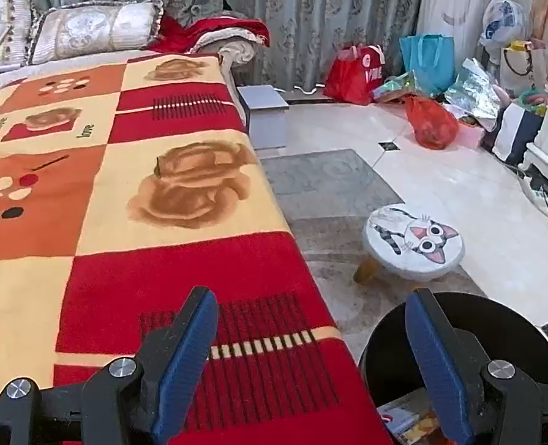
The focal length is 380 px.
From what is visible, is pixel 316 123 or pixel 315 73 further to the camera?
pixel 315 73

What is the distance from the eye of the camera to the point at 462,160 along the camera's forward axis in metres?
1.633

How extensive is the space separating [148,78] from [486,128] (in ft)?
5.429

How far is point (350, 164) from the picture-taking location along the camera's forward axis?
1.524 meters

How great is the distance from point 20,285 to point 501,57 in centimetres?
219.8

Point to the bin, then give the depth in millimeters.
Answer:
(506,332), 330 millimeters

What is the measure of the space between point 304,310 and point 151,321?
0.435ft

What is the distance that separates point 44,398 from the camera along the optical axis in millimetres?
70

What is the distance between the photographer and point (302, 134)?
1739mm

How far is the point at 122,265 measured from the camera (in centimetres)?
35.4

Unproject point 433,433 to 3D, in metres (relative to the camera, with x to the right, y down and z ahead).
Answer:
(0.175, 0.244, 0.354)

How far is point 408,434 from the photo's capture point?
0.343 metres

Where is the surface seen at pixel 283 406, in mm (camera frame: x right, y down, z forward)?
(4, 132, 248)

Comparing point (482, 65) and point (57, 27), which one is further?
point (482, 65)

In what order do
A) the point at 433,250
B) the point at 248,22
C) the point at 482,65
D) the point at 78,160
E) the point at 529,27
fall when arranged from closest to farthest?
the point at 78,160, the point at 433,250, the point at 248,22, the point at 529,27, the point at 482,65

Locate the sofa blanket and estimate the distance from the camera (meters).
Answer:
[102, 203], 0.434 meters

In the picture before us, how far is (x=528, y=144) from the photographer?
1487 millimetres

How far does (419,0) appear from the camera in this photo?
1994mm

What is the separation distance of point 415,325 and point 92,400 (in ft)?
0.296
